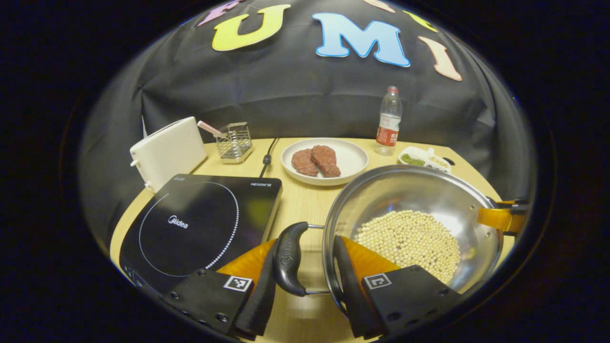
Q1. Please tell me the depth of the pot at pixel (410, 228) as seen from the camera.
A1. It's about 18.6 centimetres away.

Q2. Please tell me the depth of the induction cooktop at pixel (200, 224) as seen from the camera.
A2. It's about 16.5 centimetres away.

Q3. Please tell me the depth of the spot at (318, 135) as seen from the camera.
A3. It's about 56.0 centimetres away.

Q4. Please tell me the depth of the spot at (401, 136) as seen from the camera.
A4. It's about 50.0 centimetres away.

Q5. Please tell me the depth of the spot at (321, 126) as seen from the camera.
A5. It's about 53.4 centimetres away.

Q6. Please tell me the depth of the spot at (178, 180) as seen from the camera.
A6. It's about 25.6 centimetres away.

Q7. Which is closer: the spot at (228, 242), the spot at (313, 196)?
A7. The spot at (228, 242), it seems.

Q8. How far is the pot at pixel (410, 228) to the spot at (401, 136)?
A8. ~46.8 centimetres

